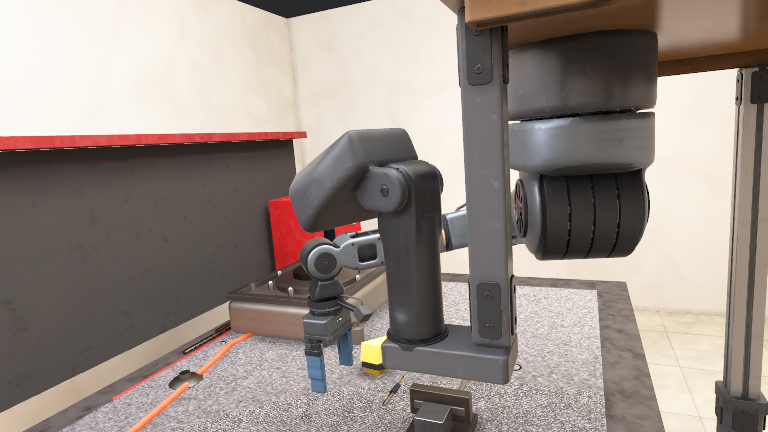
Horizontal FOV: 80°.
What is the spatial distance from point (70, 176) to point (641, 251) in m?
3.52

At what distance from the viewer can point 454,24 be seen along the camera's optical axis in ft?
11.93

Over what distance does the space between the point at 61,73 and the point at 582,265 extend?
364.7 cm

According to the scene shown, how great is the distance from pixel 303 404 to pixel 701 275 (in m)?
3.28

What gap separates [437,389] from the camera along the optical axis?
0.96m

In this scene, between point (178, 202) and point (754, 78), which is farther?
point (178, 202)

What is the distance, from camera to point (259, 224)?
2285 millimetres

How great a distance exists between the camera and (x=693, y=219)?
3222 millimetres

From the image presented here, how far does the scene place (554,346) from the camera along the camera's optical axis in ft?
4.31

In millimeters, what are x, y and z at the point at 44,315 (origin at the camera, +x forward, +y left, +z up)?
(1377, 1026, -301)

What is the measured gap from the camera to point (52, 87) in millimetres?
2362

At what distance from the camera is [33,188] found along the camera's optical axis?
4.430 feet

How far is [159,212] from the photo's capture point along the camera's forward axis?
1.75m

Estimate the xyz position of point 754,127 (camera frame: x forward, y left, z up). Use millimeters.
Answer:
(620, -504, 120)

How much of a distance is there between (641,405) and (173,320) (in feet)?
5.30

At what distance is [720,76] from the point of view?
3018 millimetres

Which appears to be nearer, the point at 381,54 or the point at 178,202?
the point at 178,202

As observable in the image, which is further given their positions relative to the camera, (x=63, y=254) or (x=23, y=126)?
(x=23, y=126)

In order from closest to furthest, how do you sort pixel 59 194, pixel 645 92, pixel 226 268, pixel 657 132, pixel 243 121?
pixel 645 92, pixel 59 194, pixel 226 268, pixel 657 132, pixel 243 121

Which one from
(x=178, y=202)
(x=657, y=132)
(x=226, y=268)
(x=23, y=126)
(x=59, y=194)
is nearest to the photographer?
(x=59, y=194)

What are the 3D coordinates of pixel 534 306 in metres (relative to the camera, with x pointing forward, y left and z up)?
(1.623, -0.536, -0.323)

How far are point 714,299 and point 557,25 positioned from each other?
3.71 metres

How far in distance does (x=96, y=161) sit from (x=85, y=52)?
140.9cm
